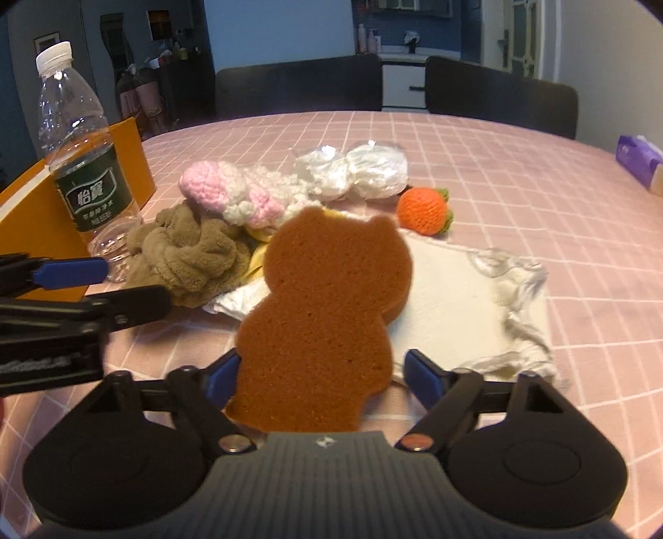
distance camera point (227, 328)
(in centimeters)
The depth is 20.2 cm.

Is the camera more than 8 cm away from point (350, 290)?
yes

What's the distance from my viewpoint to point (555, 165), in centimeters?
The camera is 38.2 cm from point (555, 165).

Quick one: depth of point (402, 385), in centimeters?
That's 16.4 cm.

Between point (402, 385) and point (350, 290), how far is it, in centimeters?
I'd say 6.7 cm.

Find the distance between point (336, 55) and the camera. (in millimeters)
I'd estimate 1495 mm.

